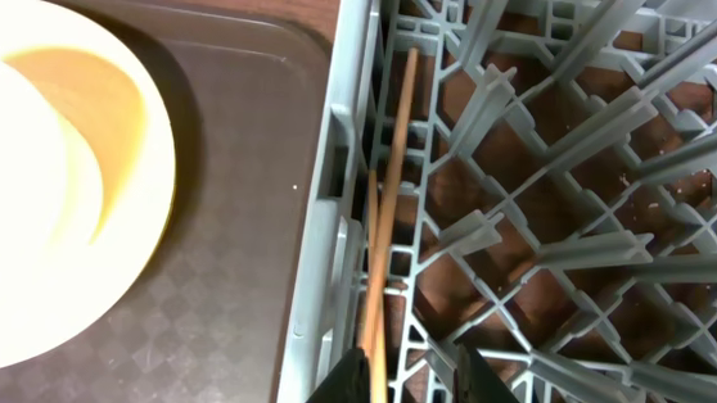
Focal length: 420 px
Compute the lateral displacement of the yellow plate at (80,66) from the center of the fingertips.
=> 0.176 m to the left
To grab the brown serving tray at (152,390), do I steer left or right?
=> left
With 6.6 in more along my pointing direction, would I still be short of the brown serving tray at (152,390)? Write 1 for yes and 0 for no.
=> 0
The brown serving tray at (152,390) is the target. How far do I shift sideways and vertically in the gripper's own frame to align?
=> 0.128 m to the left, 0.091 m down
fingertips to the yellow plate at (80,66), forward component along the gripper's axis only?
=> about 0.166 m
